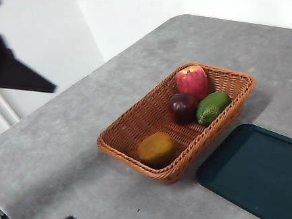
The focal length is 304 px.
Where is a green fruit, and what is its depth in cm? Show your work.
Pixel: (212, 107)
Opposite edges: (197, 120), (225, 92)
Size in the image = sqrt((225 - 197)**2 + (120 - 92)**2) = 40 px
Real size ~ 7.6 cm
Distance = focal length * real size / size in the image = 304 * 7.6 / 40 = 57.8 cm
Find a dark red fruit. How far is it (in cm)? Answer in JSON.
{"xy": [183, 105], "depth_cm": 58.2}
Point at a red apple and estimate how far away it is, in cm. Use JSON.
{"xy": [193, 79], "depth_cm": 61.6}
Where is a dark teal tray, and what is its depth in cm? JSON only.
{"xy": [291, 180], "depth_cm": 48.5}
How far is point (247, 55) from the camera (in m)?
0.77
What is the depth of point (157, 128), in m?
0.64
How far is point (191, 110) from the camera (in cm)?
58.7
